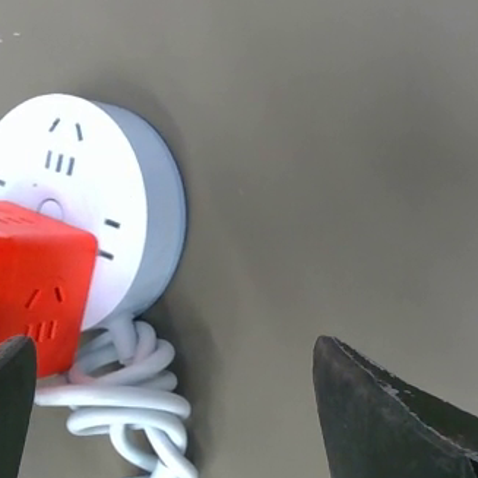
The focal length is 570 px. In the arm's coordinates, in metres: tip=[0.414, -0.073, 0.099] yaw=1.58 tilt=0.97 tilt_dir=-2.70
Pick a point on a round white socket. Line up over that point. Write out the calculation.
Round white socket: pixel (65, 157)
Going straight down, the gripper lands at: (291, 319)
Gap right in the image ≈ -0.083 m
Gap up in the image ≈ 0.065 m
Image right, in the arm's axes = (cos(yaw), sin(yaw)) = (cos(1.58), sin(1.58)) = (-0.009, 1.000)
Image up, in the arm's axes = (-sin(yaw), cos(yaw)) = (-1.000, -0.009)
Move = gap right × image right + gap up × image up = -0.083 × (-0.009, 1.000) + 0.065 × (-1.000, -0.009) = (-0.064, -0.084) m
Goal = tip + move = (0.414, -0.073) + (-0.064, -0.084) = (0.350, -0.157) m
Distance to move = √((-0.064)² + (-0.084)²) = 0.106 m
Already lined up (within 0.02 m)? 0.106 ≥ 0.02, so no
